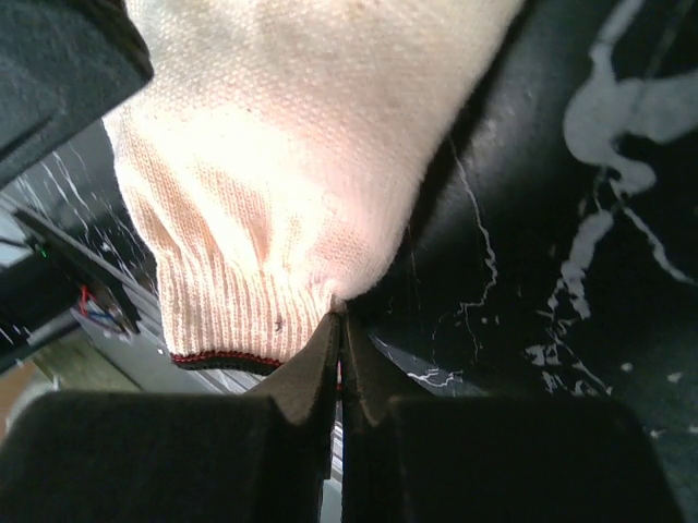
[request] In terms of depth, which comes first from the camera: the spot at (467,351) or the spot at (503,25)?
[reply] spot at (503,25)
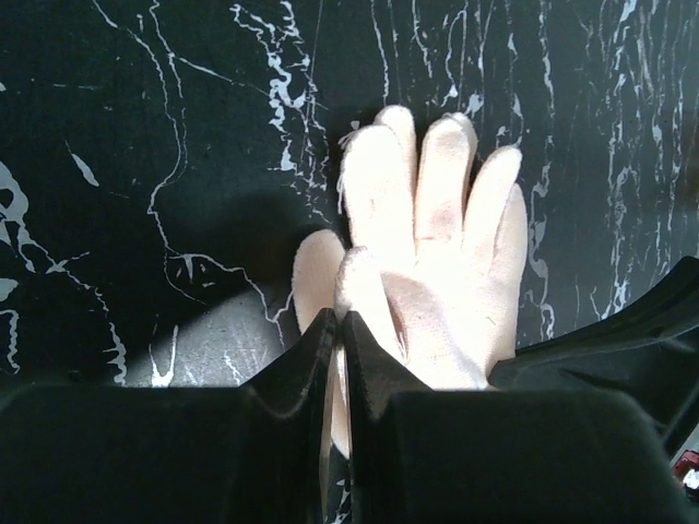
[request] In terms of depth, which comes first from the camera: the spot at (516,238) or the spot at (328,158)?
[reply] spot at (328,158)
